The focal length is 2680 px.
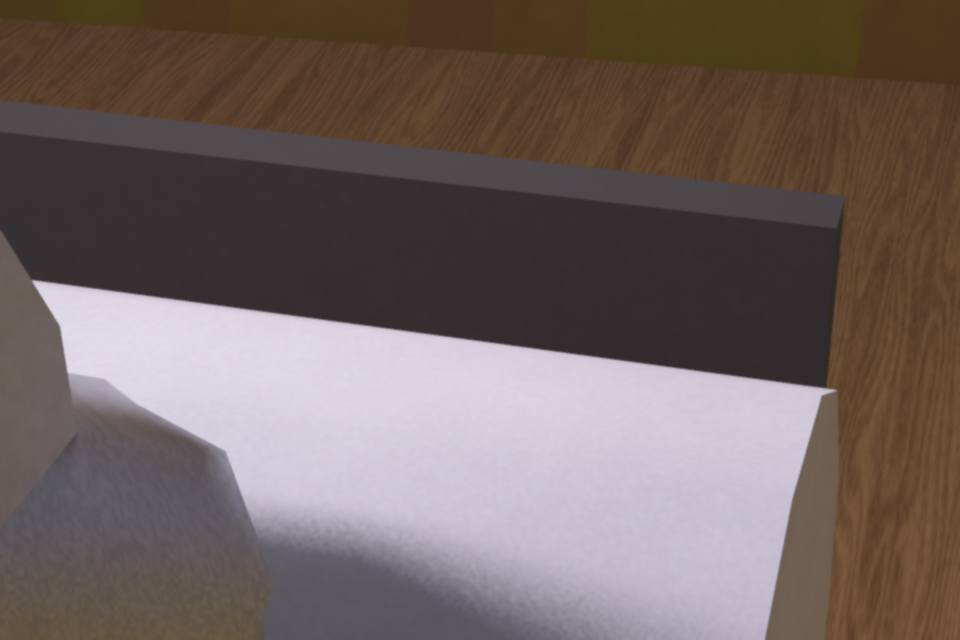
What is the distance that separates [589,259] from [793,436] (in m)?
0.361

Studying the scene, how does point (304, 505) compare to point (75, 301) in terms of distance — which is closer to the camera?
point (304, 505)

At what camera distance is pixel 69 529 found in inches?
10.21

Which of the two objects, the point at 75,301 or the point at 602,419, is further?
the point at 75,301

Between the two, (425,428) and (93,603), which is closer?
(93,603)

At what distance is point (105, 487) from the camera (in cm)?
26.7

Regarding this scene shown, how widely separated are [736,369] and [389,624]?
0.389 meters

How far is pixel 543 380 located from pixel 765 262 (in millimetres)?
347

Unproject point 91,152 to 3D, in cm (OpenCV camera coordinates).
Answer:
(-9.6, -4.1, 66.4)

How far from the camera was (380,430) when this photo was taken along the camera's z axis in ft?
0.933

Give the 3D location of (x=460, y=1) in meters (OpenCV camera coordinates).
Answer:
(-0.027, -0.438, 3.687)

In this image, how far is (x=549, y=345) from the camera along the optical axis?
658 millimetres

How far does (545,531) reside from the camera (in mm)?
274

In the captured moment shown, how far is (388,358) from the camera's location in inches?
11.78

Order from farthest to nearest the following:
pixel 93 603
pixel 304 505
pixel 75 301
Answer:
pixel 75 301, pixel 304 505, pixel 93 603

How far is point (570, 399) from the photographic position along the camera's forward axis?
29.2 cm

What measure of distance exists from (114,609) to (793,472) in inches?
2.83

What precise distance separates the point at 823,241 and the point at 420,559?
37.1 cm

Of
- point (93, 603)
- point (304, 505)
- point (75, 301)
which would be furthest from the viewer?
point (75, 301)

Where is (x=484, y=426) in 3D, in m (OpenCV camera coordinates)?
(0.000, 0.011, 0.286)

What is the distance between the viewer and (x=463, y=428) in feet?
0.936

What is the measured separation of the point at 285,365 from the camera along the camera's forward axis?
0.975ft

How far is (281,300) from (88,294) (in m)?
0.357
